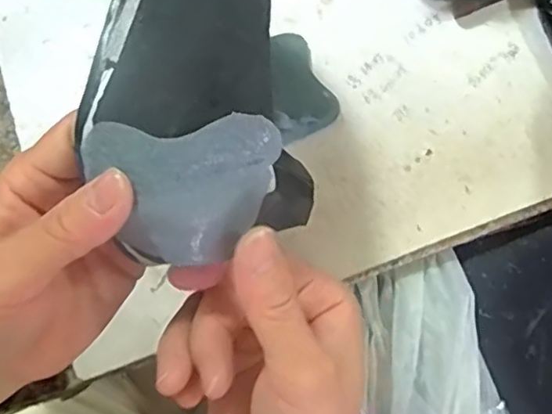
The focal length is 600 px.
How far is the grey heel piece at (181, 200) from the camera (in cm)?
21.5
